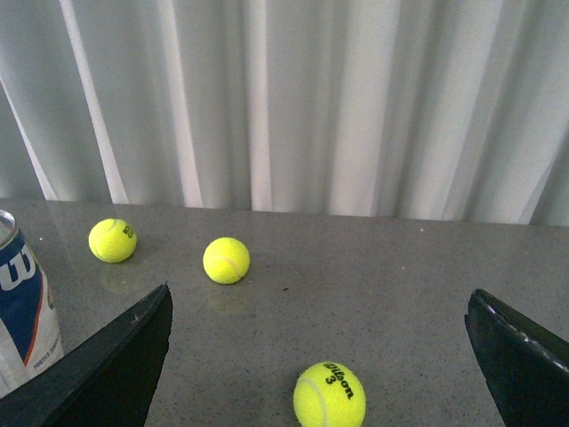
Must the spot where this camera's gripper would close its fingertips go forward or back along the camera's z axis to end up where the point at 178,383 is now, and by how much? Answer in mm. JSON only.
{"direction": "forward", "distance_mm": 284}

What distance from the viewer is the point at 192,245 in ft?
1.991

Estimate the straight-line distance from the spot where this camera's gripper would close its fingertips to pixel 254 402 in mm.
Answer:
318

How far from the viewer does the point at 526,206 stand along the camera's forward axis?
67.4cm

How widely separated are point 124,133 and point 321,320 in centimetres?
49.3

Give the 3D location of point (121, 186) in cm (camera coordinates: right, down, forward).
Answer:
(-32.8, -6.3, 70.7)

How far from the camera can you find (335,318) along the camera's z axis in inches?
18.54

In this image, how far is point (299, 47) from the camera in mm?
567

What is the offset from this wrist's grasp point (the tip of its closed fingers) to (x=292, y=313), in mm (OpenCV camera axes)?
(3, 106, 375)

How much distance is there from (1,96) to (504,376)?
81.2 centimetres

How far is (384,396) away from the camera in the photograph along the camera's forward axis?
0.374 meters

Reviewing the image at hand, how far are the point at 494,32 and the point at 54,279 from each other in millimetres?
760

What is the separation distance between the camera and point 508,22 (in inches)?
20.88

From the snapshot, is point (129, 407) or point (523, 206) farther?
point (523, 206)

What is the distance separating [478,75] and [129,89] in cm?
59.0

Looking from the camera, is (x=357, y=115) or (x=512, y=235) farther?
(x=512, y=235)

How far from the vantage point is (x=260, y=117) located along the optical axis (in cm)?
61.6

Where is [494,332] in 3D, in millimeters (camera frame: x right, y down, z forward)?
(52, 28, 87)

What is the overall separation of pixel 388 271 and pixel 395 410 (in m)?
0.233

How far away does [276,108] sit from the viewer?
1.985 feet

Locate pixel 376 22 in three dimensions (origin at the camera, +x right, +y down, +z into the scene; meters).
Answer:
(0.139, -0.297, 0.534)

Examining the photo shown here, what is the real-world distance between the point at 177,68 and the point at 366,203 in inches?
16.52

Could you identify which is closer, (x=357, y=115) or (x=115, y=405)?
(x=115, y=405)

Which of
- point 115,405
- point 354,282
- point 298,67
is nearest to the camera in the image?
point 115,405

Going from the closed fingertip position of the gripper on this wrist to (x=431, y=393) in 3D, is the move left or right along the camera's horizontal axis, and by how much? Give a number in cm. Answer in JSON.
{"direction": "right", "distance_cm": 15.0}

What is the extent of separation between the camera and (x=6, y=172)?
716 millimetres

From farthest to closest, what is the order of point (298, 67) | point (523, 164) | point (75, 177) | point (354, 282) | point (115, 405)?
point (75, 177)
point (523, 164)
point (298, 67)
point (354, 282)
point (115, 405)
